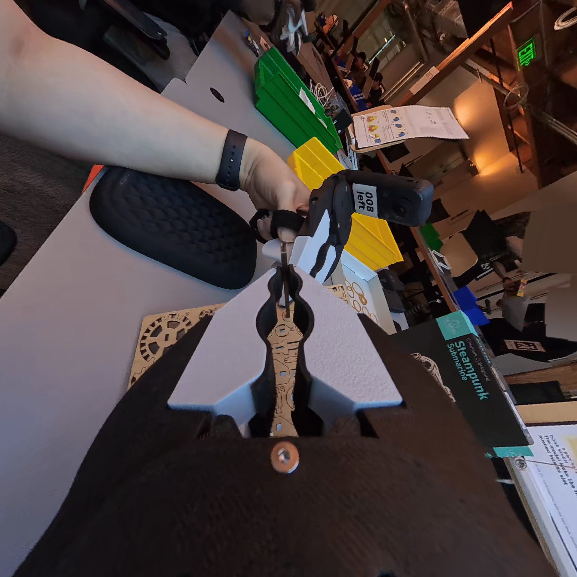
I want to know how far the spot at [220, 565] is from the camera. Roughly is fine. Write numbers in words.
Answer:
four centimetres
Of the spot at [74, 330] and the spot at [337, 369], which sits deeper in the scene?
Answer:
the spot at [74, 330]
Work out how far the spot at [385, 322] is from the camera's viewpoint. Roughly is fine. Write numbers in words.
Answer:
fifty-six centimetres
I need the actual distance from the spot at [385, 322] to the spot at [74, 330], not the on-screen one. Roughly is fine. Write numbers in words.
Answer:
fifty-four centimetres
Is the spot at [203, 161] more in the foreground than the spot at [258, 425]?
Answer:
no
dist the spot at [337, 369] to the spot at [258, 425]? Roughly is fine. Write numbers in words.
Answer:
thirteen centimetres
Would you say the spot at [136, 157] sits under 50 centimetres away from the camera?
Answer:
yes
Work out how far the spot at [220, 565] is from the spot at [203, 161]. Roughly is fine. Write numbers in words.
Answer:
thirty-one centimetres
